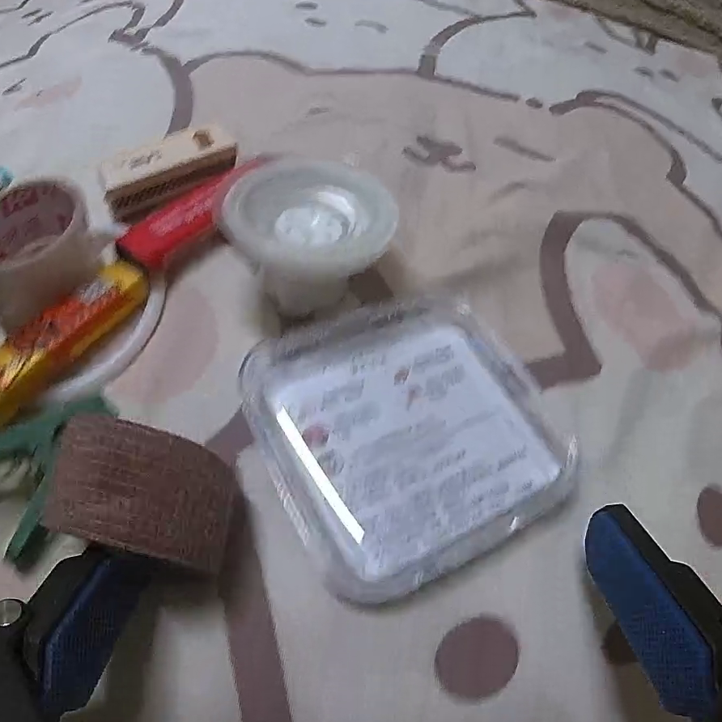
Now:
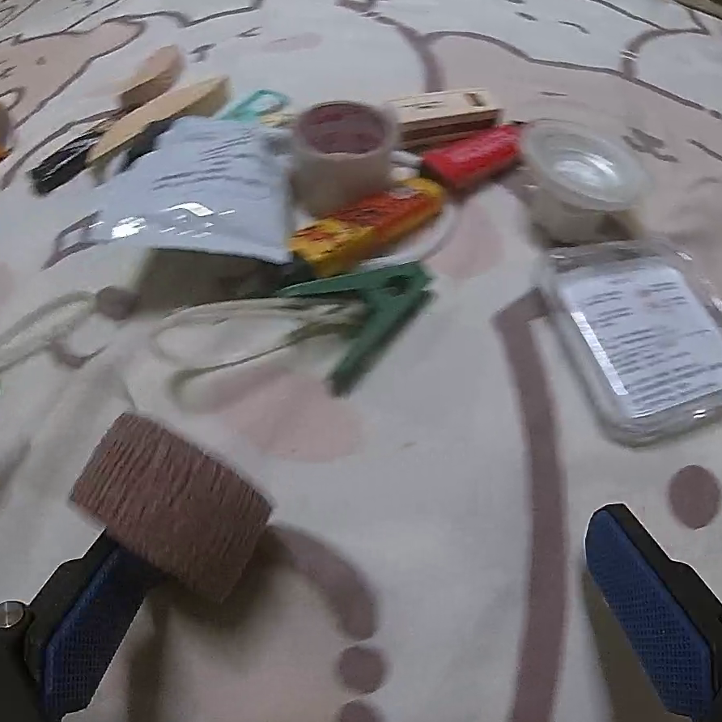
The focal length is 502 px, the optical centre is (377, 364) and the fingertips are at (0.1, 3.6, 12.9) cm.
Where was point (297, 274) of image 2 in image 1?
out of view
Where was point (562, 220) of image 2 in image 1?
[290, 290]
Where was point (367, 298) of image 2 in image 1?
[36, 454]
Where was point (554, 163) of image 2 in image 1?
[269, 220]
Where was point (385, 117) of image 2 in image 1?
[78, 193]
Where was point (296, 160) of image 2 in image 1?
out of view
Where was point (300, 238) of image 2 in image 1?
out of view
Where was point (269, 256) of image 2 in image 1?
out of view
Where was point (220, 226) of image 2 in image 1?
out of view
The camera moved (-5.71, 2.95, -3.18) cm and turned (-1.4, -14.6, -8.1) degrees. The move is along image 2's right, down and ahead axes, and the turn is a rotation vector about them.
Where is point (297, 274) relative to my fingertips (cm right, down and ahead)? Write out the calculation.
Same point in image 1: out of view, so can't triangulate
Depth by eye ≈ 15.5 cm
Right of the camera = (x - centre x) * depth / focal length = (297 - 377) * 15.5 / 502 = -2.5 cm
Down from the camera = (y - centre y) * depth / focal length = (274 - 364) * 15.5 / 502 = -2.8 cm
From the fingertips = (right, down, depth) - fingertips = (-2.5, -2.8, 15.5) - (0.1, 3.6, 12.9) = (-2.6, -6.4, 2.6) cm
Between the fingers? no
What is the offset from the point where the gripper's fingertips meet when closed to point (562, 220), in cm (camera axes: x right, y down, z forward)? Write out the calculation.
Same point in image 1: (290, 290)
Lens distortion: too large to triangulate
Depth by eye ≈ 17.9 cm
Right of the camera ≈ 7.2 cm
Down from the camera ≈ -5.6 cm
From the fingertips = (right, down, depth) - fingertips = (7.2, -5.6, 17.9) - (0.1, 3.6, 12.9) = (7.1, -9.2, 5.0) cm
Between the fingers? no
